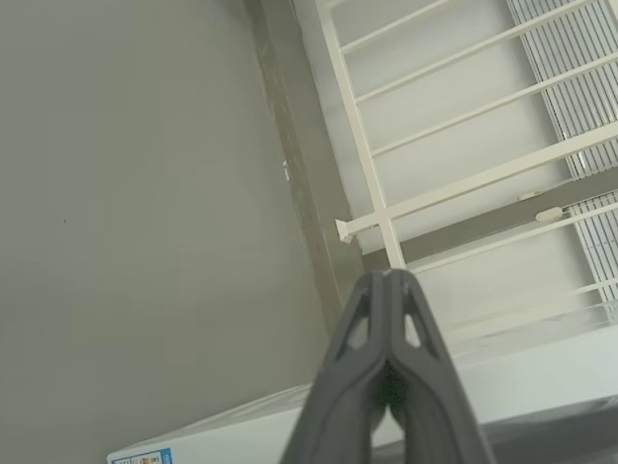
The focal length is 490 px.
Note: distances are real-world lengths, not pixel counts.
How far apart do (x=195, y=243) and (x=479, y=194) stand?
669 mm

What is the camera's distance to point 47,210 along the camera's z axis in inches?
29.90

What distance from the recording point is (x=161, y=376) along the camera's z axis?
83.7cm

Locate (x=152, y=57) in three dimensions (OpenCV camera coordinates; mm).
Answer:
(-329, -372, 1065)

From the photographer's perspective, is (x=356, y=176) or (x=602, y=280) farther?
(x=356, y=176)

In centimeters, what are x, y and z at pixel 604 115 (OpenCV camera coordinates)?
(68.3, -26.9, 101.3)

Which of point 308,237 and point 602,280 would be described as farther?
point 308,237

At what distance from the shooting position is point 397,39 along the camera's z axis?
1.247 meters

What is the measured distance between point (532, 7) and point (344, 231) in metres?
0.740

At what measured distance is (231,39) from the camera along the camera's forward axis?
1.381m

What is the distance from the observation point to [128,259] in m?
0.852

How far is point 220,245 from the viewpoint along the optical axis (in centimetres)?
106.9

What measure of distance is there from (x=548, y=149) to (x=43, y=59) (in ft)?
3.278

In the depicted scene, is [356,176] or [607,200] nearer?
[607,200]

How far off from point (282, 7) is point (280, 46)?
0.484 feet

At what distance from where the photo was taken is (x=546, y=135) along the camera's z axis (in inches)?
42.32

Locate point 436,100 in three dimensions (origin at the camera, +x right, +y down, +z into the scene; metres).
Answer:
(0.329, -0.340, 1.200)

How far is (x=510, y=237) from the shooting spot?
43.64 inches

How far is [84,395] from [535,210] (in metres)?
0.958

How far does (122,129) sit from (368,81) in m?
0.655

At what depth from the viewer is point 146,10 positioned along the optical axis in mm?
1096
